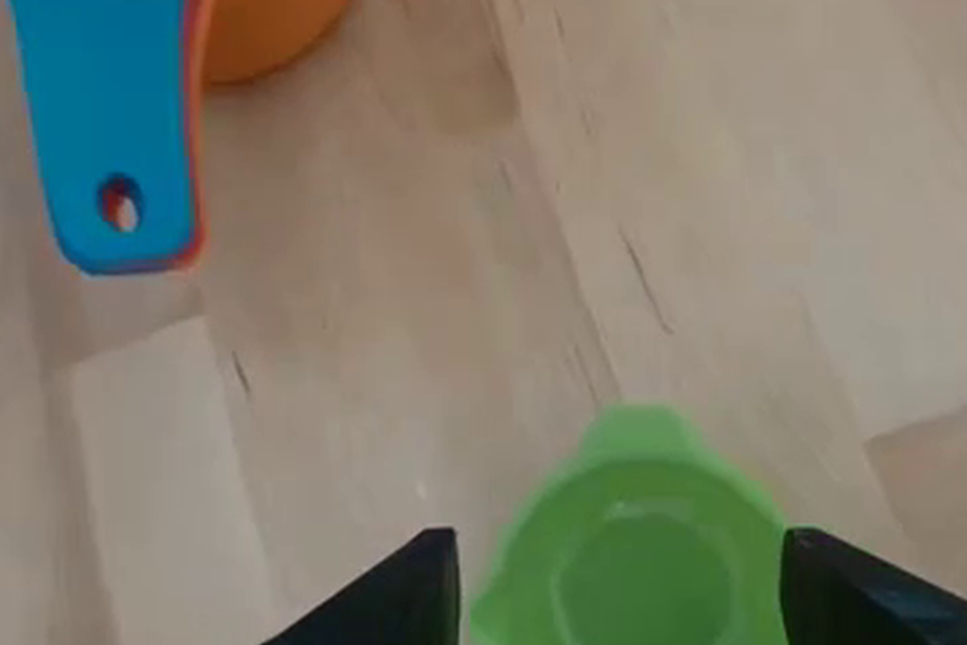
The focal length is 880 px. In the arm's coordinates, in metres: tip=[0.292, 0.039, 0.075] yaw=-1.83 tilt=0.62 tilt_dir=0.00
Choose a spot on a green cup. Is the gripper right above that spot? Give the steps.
Green cup: pixel (625, 608)
Where the gripper would land: (661, 583)
Gap right in the image ≈ -0.007 m
Gap up in the image ≈ -0.004 m
Image right, in the arm's axes = (cos(yaw), sin(yaw)) = (cos(-1.83), sin(-1.83)) = (-0.256, -0.967)
Image up, in the arm's axes = (-sin(yaw), cos(yaw)) = (0.967, -0.256)
Move = gap right · image right + gap up · image up = -0.007 · (-0.256, -0.967) + (-0.004) · (0.967, -0.256) = (-0.002, 0.008) m
New position = tip + move = (0.292, 0.039) + (-0.002, 0.008) = (0.290, 0.047) m
Distance to move = √((-0.002)² + 0.008²) = 0.008 m
Lined up (within 0.02 m)? 0.008 < 0.02, so yes
